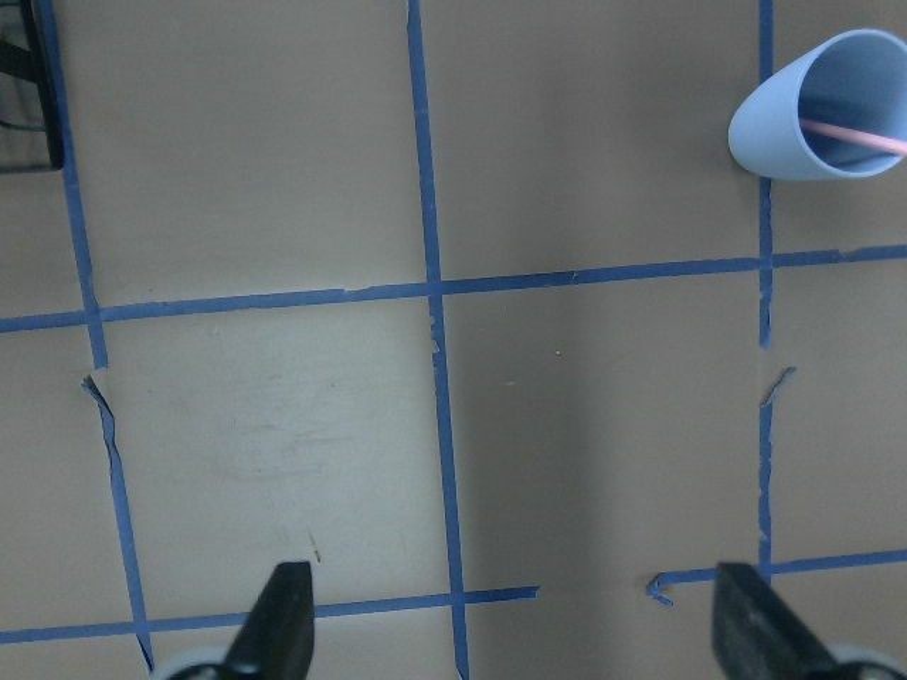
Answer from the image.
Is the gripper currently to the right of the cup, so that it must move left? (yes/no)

No.

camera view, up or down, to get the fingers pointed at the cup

up

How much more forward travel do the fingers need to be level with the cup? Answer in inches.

10.6

